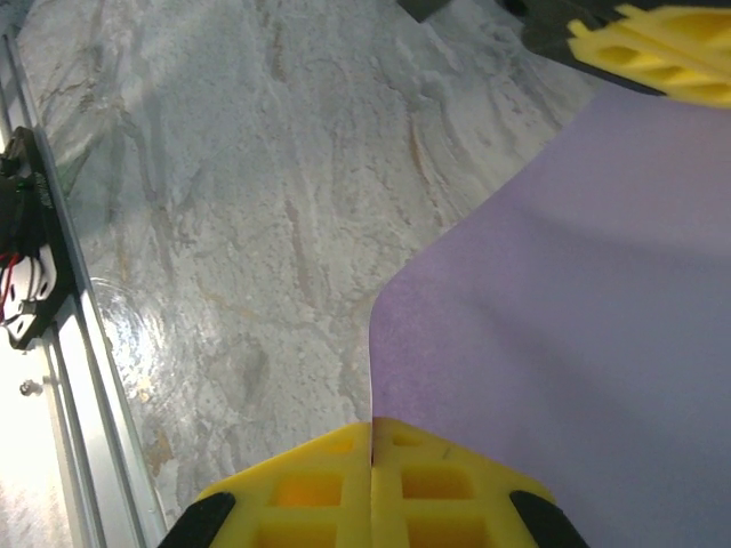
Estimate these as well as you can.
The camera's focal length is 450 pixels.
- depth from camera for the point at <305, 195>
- 6.9 inches.
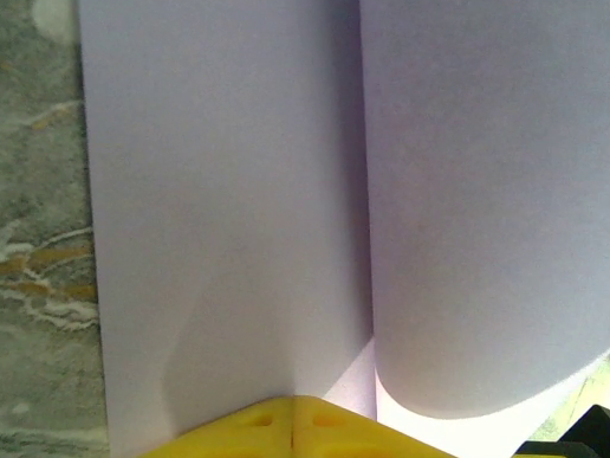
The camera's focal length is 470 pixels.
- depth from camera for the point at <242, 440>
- 2.8 inches.
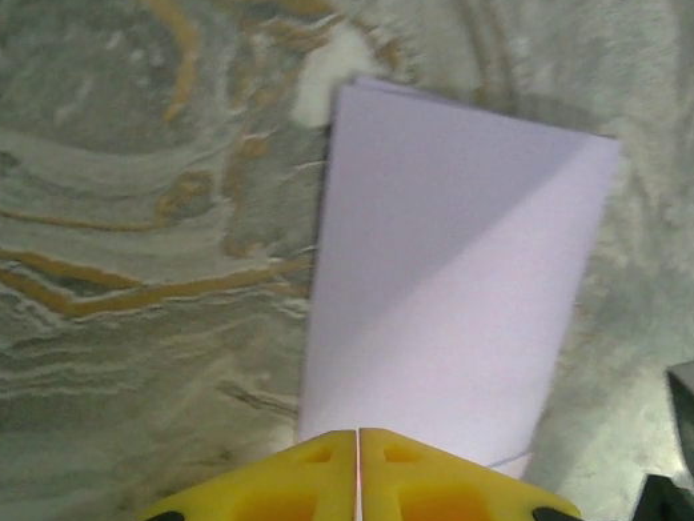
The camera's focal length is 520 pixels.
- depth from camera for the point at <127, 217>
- 2.7 inches.
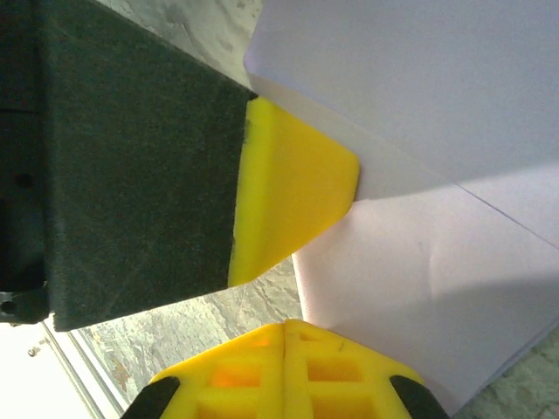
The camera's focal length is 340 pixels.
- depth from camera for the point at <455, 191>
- 2.9 inches.
